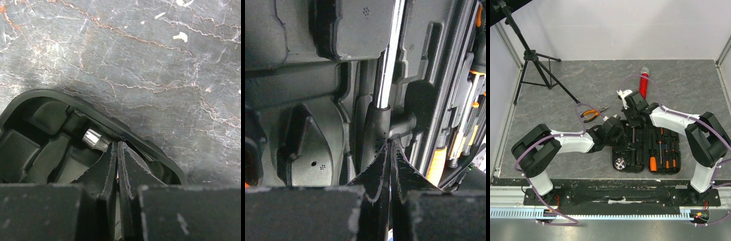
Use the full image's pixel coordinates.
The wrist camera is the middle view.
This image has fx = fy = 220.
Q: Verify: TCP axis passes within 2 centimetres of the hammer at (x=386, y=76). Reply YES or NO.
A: NO
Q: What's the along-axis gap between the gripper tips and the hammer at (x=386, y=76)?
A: 2.0 centimetres
